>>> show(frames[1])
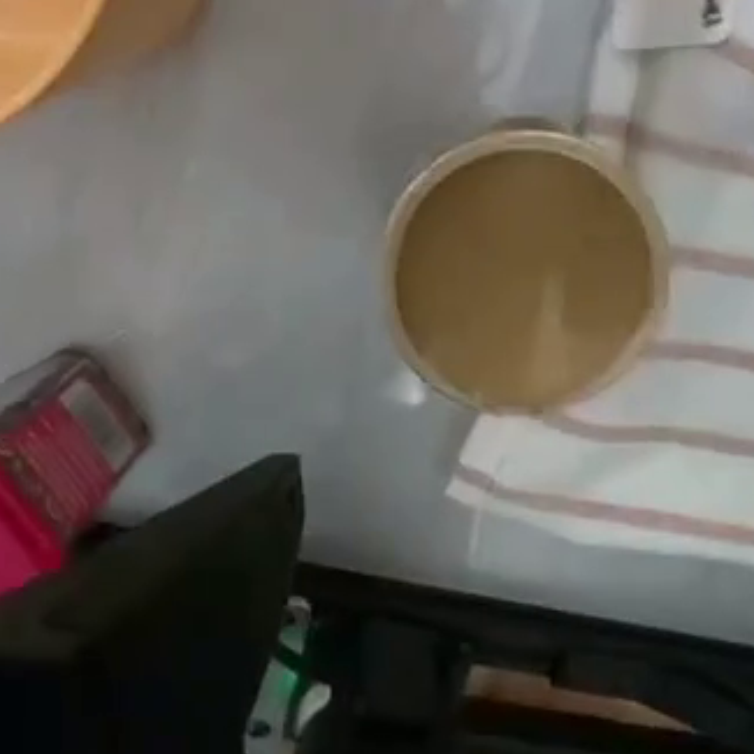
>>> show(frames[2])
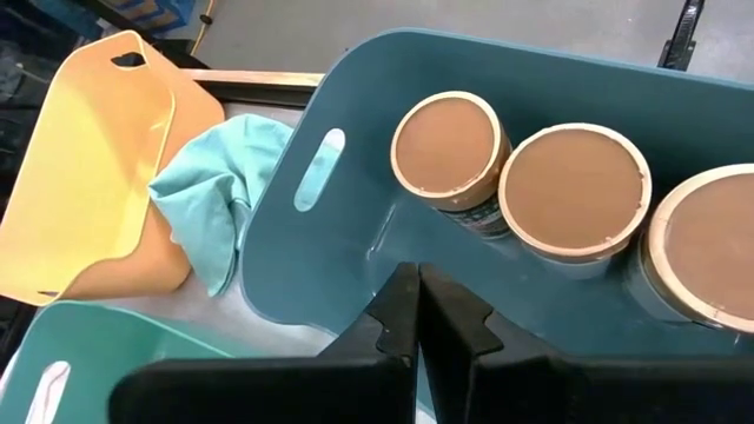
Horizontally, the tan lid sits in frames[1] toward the right.
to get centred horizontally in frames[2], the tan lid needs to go left.
